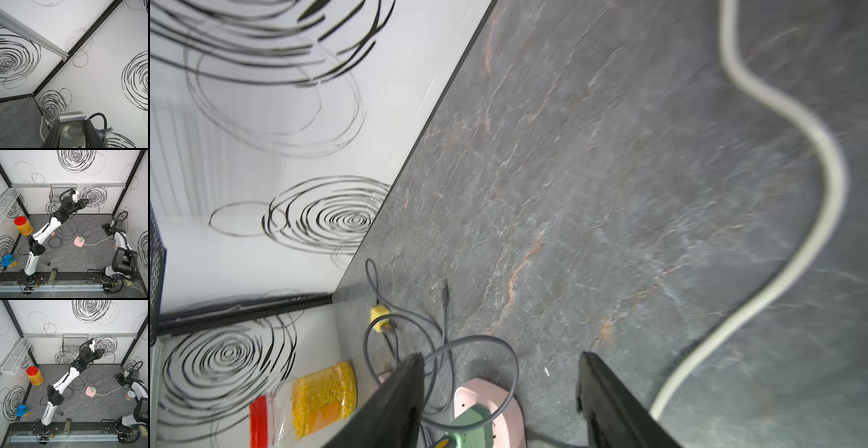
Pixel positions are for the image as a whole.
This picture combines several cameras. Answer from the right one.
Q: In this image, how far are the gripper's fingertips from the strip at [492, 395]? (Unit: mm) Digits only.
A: 244
